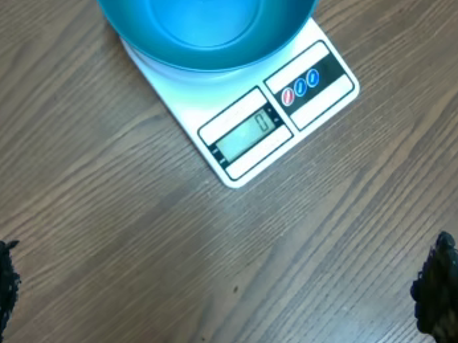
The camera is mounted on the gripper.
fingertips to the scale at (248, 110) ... 28 cm
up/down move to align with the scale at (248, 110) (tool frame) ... down: 9 cm
